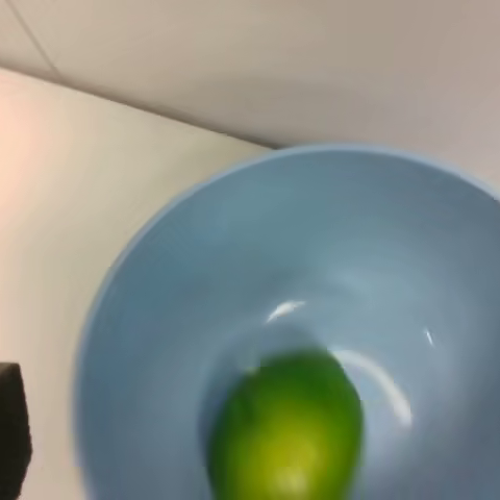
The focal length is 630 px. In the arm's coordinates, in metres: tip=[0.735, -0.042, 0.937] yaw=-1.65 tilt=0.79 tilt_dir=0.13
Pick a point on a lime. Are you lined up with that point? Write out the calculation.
Lime: at (286, 432)
Going straight down, the gripper lands at: (341, 458)
Error right in the image: about -0.019 m
Error up in the image: about 0.009 m
Image right, in the arm's axes = (cos(yaw), sin(yaw)) = (cos(-1.65), sin(-1.65)) = (-0.079, -0.997)
Image up, in the arm's axes = (-sin(yaw), cos(yaw)) = (0.997, -0.079)
Move = error right * image right + error up * image up = -0.019 * (-0.079, -0.997) + 0.009 * (0.997, -0.079) = (0.010, 0.018) m
New position = tip + move = (0.735, -0.042) + (0.010, 0.018) = (0.745, -0.024) m
Distance to move = sqrt(0.010^2 + 0.018^2) = 0.021 m
Lined up (within 0.02 m)? 0.021 >= 0.02, so no
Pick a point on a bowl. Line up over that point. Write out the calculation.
Bowl: at (377, 255)
Going straight down, the gripper lands at: (341, 458)
Error right in the image: about 0.020 m
Error up in the image: about 0.092 m
Image right, in the arm's axes = (cos(yaw), sin(yaw)) = (cos(-1.65), sin(-1.65)) = (-0.079, -0.997)
Image up, in the arm's axes = (-sin(yaw), cos(yaw)) = (0.997, -0.079)
Move = error right * image right + error up * image up = 0.020 * (-0.079, -0.997) + 0.092 * (0.997, -0.079) = (0.090, -0.027) m
New position = tip + move = (0.735, -0.042) + (0.090, -0.027) = (0.825, -0.069) m
Distance to move = sqrt(0.090^2 + (-0.027)^2) = 0.094 m
Lined up to begin with (within 0.02 m)? 0.094 >= 0.02, so no
